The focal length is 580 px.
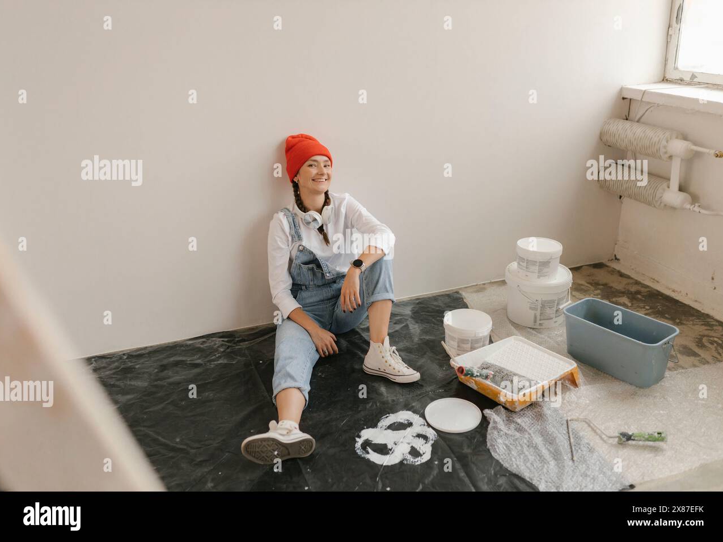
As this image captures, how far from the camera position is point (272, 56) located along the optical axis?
207 cm

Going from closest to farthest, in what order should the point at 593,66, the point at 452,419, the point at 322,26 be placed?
the point at 452,419 < the point at 322,26 < the point at 593,66

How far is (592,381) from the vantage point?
192 cm

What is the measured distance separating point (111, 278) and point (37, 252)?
0.25 metres

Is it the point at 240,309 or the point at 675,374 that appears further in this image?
the point at 240,309

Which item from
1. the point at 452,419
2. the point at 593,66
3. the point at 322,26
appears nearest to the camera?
the point at 452,419

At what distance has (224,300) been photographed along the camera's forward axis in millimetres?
2320

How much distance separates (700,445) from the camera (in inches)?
63.5

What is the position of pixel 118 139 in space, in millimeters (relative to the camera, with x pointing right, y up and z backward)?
(-830, 450, -1993)

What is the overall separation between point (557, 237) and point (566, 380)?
3.30 ft

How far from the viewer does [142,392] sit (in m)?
1.98

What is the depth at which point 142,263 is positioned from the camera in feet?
7.10

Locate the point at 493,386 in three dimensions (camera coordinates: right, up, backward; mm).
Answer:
(407, -359, -1803)

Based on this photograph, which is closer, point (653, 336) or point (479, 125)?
point (653, 336)

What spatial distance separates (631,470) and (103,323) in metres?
1.83

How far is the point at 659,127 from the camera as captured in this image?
243 cm

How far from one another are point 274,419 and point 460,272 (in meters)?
1.18

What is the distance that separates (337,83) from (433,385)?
1.16 metres

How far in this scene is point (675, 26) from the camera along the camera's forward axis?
2538 millimetres

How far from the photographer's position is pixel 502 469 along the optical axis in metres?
1.57

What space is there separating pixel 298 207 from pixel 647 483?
141 centimetres

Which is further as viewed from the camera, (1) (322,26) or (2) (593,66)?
(2) (593,66)

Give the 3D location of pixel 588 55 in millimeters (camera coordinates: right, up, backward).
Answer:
(977, 924, -2501)
